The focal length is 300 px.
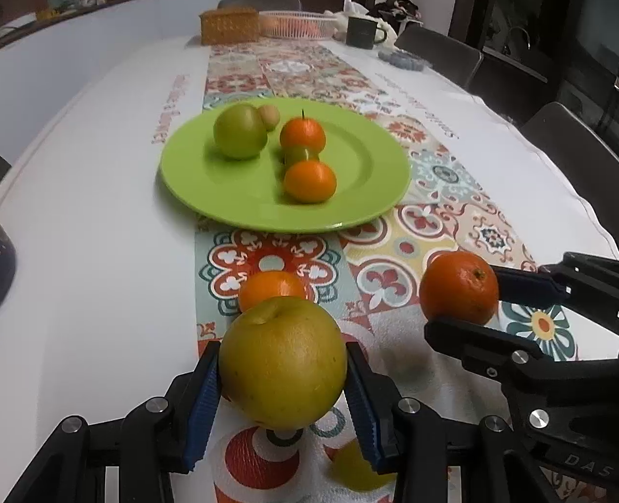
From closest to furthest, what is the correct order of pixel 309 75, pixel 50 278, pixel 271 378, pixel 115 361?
pixel 271 378 → pixel 115 361 → pixel 50 278 → pixel 309 75

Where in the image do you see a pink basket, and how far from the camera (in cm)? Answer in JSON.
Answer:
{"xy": [298, 25], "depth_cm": 69.3}

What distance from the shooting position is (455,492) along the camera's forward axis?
0.357ft

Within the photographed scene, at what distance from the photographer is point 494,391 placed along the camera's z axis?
0.148m

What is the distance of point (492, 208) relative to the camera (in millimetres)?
270

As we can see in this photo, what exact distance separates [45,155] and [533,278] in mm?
506

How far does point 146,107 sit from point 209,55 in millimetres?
326

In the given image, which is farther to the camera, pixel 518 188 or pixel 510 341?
pixel 518 188

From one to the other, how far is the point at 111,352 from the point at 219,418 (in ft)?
0.246

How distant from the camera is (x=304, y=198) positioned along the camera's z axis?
212 mm

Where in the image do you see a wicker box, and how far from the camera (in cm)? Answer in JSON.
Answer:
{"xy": [229, 26], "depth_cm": 62.1}

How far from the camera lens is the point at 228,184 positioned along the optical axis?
0.230 metres

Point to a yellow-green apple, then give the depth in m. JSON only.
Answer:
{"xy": [283, 363], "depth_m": 0.086}

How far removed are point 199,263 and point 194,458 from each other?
14.0cm

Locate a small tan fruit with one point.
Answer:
(269, 116)

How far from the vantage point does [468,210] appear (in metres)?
0.259

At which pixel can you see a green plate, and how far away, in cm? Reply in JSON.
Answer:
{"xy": [359, 184], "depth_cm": 24.4}

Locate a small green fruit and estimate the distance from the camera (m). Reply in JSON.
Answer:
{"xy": [300, 154], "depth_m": 0.231}

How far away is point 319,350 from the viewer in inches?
3.61

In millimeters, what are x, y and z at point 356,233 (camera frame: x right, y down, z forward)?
(34, -13, 218)

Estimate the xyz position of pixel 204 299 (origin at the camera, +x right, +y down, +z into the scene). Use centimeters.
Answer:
(-6.3, 2.8, 17.0)

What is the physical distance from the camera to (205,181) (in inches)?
8.74

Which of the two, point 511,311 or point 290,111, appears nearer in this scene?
point 511,311
